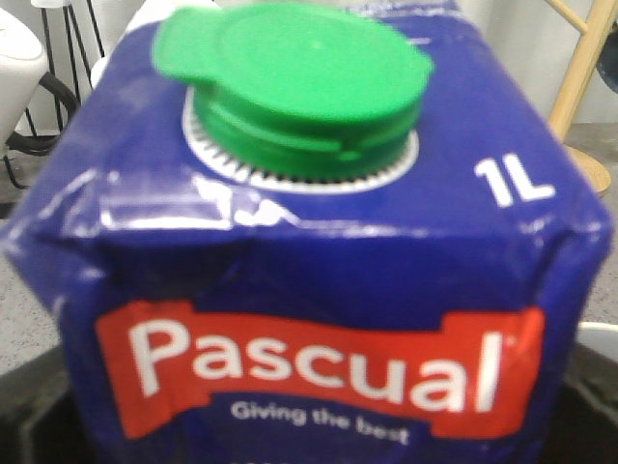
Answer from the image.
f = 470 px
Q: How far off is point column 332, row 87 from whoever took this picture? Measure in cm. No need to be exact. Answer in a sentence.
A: From where the picture was taken, point column 332, row 87 is about 5 centimetres away.
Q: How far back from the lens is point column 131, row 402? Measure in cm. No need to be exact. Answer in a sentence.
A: Seen from the camera, point column 131, row 402 lies at a depth of 6 centimetres.
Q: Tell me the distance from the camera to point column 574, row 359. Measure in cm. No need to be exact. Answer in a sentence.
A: In this image, the depth of point column 574, row 359 is roughly 7 centimetres.
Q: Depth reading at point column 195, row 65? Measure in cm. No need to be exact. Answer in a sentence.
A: The distance between the camera and point column 195, row 65 comes out to 5 centimetres.
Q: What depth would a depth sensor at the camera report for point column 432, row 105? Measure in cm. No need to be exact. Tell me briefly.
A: The depth at point column 432, row 105 is 6 centimetres.
